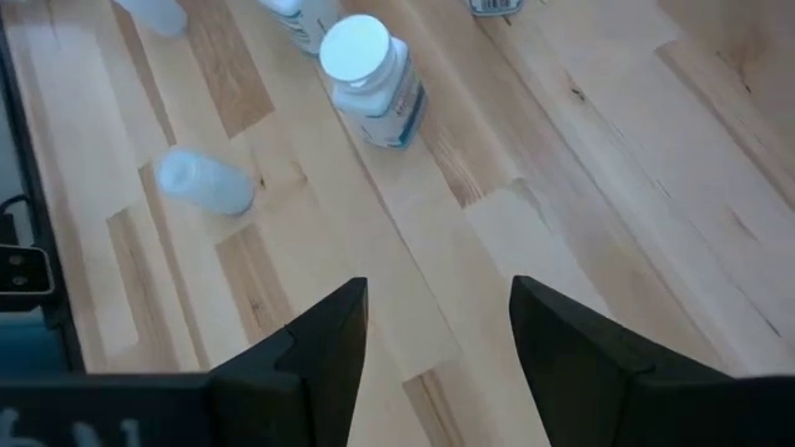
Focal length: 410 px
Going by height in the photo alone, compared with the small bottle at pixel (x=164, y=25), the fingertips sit lower.
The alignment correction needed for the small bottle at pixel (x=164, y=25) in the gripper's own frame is 22.4 centimetres to the left and 9.9 centimetres up.
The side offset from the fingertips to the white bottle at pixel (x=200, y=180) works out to 14.3 centimetres to the left.
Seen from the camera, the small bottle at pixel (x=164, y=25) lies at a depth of 35.4 centimetres.
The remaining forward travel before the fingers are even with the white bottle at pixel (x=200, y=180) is 15.9 centimetres.
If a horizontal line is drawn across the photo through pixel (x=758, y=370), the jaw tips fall above it.
